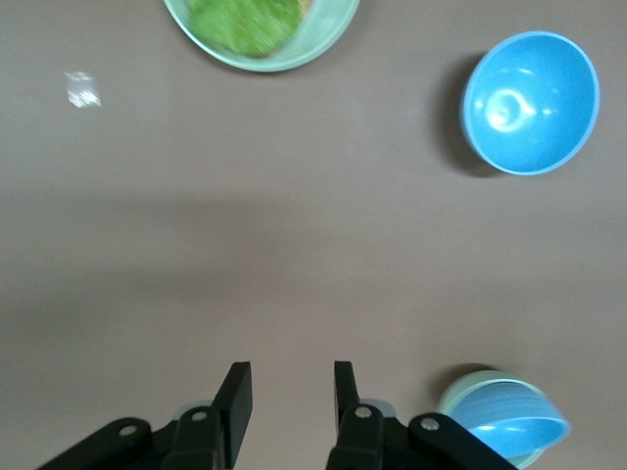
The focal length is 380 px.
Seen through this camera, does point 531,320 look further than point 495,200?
Yes

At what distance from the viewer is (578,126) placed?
0.382m

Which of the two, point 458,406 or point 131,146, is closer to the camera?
point 131,146

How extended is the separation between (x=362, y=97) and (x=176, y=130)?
205mm

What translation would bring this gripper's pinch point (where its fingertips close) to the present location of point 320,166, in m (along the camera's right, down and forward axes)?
(0.015, -0.143, 0.261)

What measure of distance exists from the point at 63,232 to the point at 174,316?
0.157 meters

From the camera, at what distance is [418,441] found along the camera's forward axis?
104 mm

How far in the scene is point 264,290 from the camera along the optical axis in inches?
17.85

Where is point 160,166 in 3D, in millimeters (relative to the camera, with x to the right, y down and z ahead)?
(-173, -80, 418)

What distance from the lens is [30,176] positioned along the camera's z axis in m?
0.413

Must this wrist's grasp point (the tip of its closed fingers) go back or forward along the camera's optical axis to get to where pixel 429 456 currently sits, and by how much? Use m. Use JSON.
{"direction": "back", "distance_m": 0.065}

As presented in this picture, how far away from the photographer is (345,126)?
1.369ft

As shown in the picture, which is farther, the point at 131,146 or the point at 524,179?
the point at 524,179

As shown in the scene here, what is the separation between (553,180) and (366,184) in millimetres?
220

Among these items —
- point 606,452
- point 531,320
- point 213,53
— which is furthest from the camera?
point 606,452

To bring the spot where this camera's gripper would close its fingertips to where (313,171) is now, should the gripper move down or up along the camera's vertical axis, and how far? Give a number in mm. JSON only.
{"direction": "up", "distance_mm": 138}

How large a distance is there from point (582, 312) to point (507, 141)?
0.813 feet

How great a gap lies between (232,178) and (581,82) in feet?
1.221

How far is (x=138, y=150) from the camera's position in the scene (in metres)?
0.413

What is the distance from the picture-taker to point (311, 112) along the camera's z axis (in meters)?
0.412

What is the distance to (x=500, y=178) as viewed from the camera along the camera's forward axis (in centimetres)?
43.8

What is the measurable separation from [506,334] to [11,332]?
607 millimetres

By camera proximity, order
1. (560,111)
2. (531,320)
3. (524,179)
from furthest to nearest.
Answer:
1. (531,320)
2. (524,179)
3. (560,111)

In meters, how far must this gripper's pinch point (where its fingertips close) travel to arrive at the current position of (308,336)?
0.310

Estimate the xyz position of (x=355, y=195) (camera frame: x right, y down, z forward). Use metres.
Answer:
(0.044, -0.050, 0.434)

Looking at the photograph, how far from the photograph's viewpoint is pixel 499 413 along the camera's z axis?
0.409 m

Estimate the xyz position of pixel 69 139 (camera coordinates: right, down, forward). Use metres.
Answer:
(-0.268, -0.108, 0.407)
